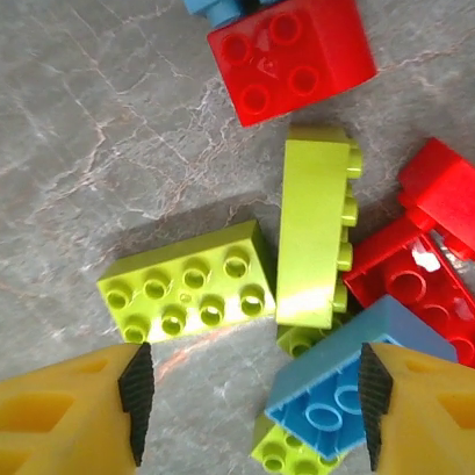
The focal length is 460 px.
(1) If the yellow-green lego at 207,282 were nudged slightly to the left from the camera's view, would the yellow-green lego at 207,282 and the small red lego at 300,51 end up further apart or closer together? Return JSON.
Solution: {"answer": "further apart"}
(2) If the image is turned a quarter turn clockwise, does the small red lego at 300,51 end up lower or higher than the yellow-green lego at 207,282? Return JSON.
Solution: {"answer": "lower"}
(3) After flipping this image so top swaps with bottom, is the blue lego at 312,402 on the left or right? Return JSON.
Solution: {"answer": "right"}
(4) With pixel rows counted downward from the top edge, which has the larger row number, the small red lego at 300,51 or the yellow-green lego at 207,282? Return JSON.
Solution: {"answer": "the yellow-green lego"}
